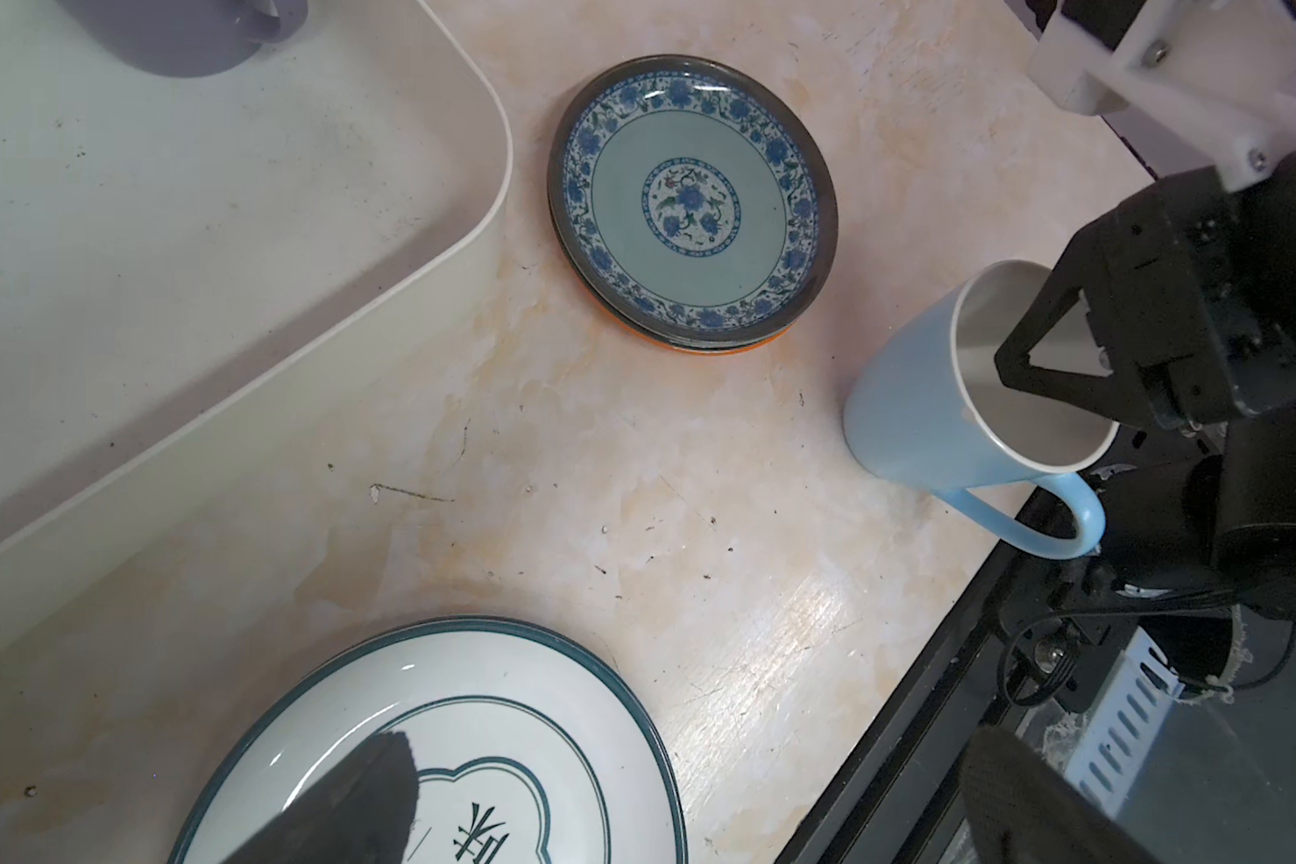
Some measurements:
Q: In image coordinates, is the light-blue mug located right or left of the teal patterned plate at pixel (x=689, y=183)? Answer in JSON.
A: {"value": "right"}
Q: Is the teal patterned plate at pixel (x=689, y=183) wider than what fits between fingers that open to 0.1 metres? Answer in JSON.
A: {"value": true}
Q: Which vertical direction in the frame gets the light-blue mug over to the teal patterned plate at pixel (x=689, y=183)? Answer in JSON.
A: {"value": "up"}
